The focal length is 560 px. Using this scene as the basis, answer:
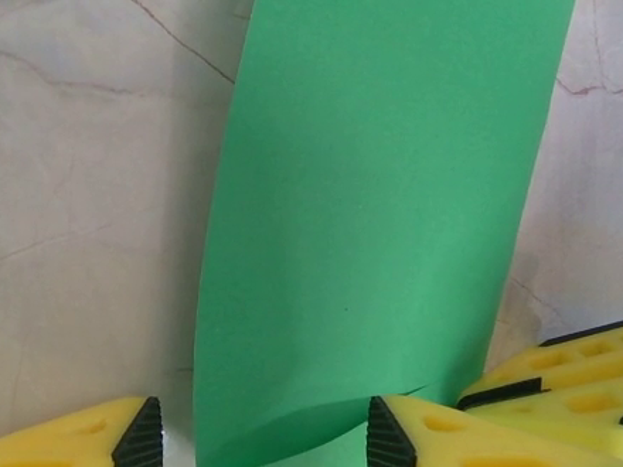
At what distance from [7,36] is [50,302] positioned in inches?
1.50

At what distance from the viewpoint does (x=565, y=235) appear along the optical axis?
17.0 cm

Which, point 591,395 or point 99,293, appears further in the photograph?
point 591,395

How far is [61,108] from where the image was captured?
7.6cm

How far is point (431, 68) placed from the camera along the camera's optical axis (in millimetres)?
120

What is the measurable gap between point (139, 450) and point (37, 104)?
5.1 centimetres

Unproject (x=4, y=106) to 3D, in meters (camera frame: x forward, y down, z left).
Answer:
(0.071, -0.017, 0.042)

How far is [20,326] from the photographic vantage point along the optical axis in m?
0.077

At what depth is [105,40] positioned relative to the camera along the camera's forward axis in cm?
7.8

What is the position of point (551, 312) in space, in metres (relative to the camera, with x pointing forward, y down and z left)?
(0.172, 0.023, -0.071)

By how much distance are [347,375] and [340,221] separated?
0.034 metres

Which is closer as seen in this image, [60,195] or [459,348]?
[60,195]

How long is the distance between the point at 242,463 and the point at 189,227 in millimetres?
48

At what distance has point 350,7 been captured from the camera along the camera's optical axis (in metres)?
0.104

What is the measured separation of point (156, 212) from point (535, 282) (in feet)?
0.387

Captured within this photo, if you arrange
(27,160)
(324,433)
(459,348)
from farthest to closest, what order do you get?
(459,348), (324,433), (27,160)

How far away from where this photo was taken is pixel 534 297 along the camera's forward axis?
16.5 cm

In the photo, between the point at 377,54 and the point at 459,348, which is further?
the point at 459,348

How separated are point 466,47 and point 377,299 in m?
0.060

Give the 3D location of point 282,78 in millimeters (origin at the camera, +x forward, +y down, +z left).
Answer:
(97, -27, 5)

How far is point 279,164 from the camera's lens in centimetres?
10.1

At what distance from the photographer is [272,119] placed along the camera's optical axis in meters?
0.098

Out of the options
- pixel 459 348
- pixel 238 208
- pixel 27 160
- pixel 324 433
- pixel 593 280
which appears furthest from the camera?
pixel 593 280
